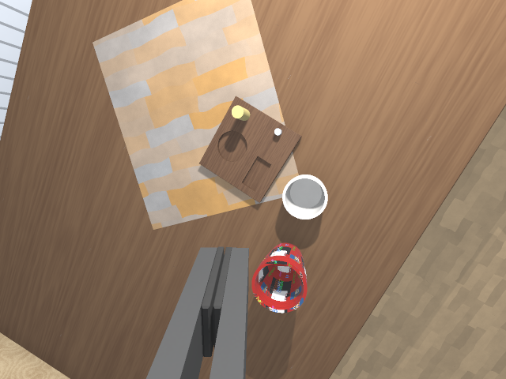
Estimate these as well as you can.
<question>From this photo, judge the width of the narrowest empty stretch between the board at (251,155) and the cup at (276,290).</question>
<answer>7 cm</answer>
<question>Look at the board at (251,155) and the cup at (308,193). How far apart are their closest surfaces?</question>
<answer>2 cm</answer>
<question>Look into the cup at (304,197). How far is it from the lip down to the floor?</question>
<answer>4 cm</answer>
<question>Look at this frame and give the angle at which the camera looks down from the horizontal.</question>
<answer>75°</answer>
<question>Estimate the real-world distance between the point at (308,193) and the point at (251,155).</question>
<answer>11 cm</answer>
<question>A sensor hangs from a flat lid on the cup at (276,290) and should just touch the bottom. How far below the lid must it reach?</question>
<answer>9 cm</answer>
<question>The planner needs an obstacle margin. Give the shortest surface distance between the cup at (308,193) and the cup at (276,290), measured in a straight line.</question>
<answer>5 cm</answer>
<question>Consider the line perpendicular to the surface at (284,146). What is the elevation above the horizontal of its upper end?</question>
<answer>90°</answer>
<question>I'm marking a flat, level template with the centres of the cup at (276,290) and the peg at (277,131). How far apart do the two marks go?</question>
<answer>20 cm</answer>
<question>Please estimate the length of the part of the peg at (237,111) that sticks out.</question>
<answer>4 cm</answer>
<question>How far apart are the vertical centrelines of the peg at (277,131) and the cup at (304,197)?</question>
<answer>10 cm</answer>
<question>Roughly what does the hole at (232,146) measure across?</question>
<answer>5 cm</answer>
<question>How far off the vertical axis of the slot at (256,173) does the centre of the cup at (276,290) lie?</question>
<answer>14 cm</answer>
